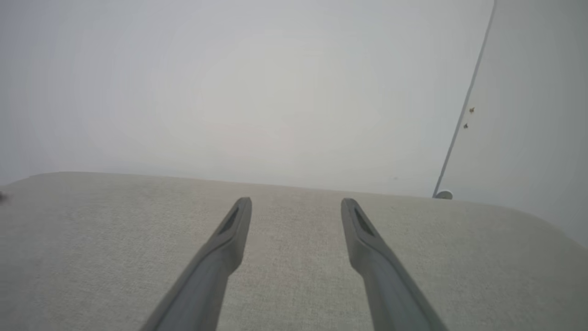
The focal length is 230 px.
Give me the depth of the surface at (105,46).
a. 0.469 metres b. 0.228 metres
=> a. 0.469 metres
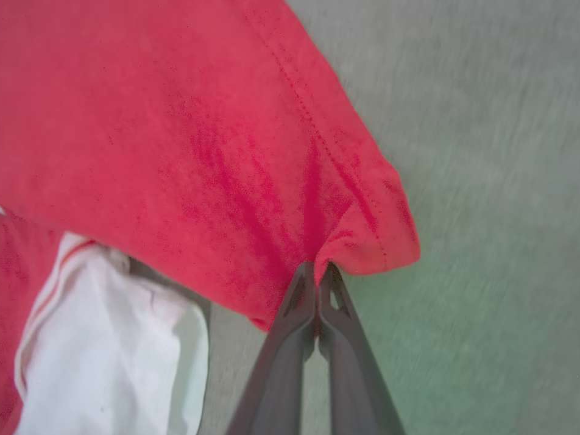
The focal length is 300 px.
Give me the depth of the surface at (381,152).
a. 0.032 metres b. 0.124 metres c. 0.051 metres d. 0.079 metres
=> b. 0.124 metres
